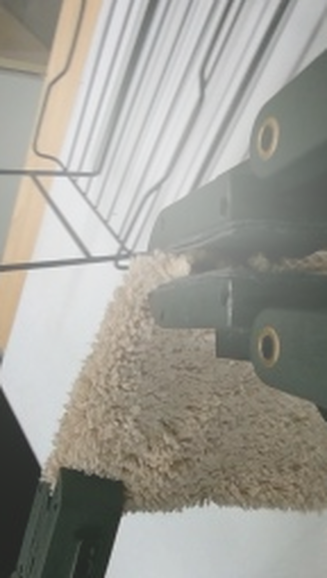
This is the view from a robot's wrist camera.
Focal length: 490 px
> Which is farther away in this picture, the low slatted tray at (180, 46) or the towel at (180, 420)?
The more distant is the low slatted tray.
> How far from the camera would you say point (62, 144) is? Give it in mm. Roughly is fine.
The camera is 500 millimeters from point (62, 144).
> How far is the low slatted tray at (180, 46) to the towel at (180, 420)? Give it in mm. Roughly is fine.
270 millimeters
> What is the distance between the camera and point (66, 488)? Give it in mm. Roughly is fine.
Depth: 152 millimeters.
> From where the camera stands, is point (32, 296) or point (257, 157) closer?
Point (257, 157) is nearer.
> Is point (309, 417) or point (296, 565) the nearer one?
Closer: point (309, 417)
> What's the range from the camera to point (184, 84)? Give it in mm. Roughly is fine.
Its depth is about 336 millimeters.
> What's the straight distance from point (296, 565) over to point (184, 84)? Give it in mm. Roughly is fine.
321 millimeters
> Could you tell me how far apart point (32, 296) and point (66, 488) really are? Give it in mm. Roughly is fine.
They're about 416 millimeters apart.
